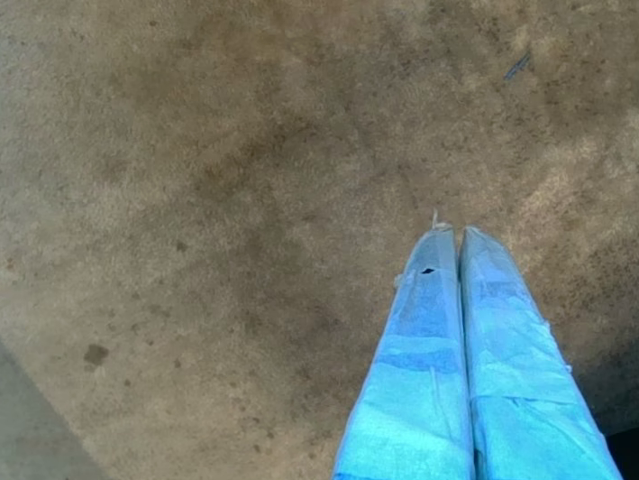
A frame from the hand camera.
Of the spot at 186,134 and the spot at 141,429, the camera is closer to the spot at 186,134.
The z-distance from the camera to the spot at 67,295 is 541 millimeters.
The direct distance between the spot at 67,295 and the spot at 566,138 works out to 443 millimeters.
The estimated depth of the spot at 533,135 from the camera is 446 millimeters.
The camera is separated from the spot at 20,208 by 527 millimeters.
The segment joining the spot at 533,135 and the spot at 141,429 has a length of 440 millimeters.
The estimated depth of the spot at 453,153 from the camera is 459 millimeters.
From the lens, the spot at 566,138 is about 442 millimeters away.
